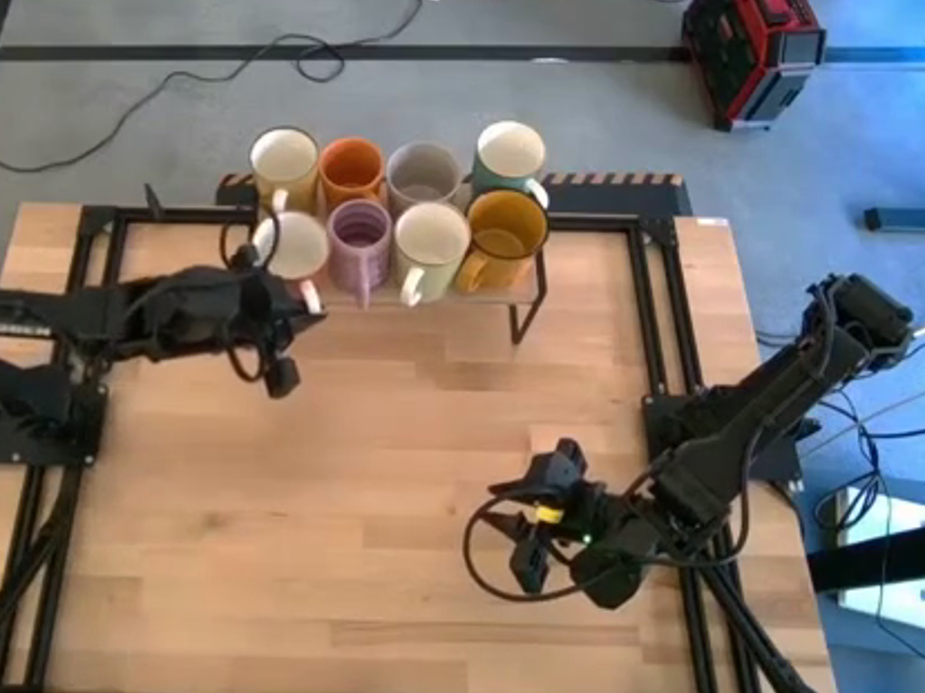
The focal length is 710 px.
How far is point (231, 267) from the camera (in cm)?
86.0
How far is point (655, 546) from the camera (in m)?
0.685
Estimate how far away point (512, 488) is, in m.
0.842
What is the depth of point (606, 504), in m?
0.746
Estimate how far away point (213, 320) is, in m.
0.709
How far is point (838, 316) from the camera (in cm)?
70.7
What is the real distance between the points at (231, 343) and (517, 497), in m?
0.384
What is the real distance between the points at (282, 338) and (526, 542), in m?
0.347
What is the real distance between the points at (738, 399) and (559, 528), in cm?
29.6
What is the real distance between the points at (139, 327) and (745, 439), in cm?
60.9
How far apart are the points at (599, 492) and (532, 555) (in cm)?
9.9
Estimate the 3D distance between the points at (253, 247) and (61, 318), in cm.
23.0
